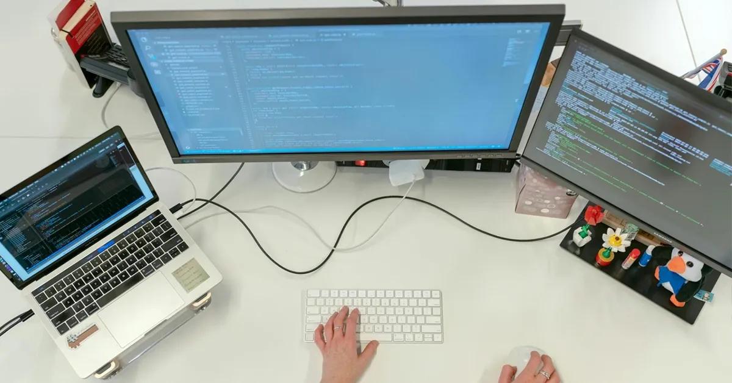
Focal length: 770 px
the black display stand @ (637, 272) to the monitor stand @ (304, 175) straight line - 0.70 metres.
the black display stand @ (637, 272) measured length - 0.30 metres.
